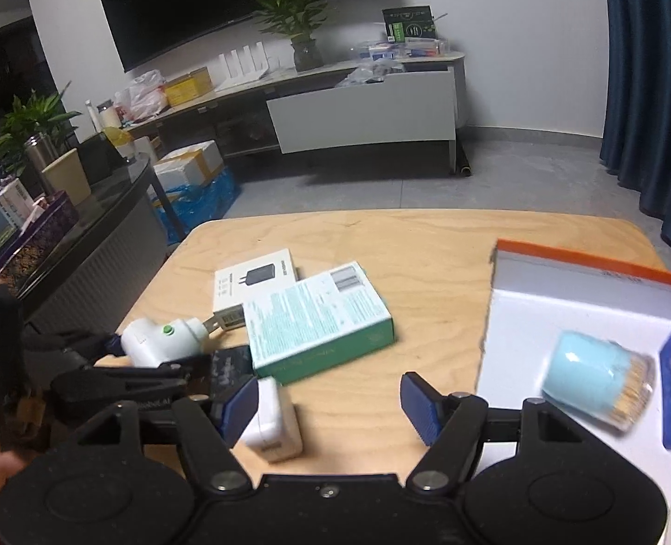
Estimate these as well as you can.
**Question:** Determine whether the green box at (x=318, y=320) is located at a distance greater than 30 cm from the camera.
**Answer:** No.

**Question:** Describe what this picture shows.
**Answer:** A black gripper with blue pads is held over a light wooden table with small boxes, white gadgets and a white tray holding a container of toothpicks, in a room with a cluttered counter behind.

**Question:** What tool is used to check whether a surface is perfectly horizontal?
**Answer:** A spirit level

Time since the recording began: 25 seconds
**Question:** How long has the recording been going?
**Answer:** 25 seconds

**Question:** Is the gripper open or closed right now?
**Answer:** It's open.

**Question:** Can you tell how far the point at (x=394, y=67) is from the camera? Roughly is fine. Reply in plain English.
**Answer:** The camera sees the point at (x=394, y=67) at a depth of 97 cm.

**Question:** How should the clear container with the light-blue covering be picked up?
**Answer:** Grip it gently around its sides and keep it from spilling the sticks inside.

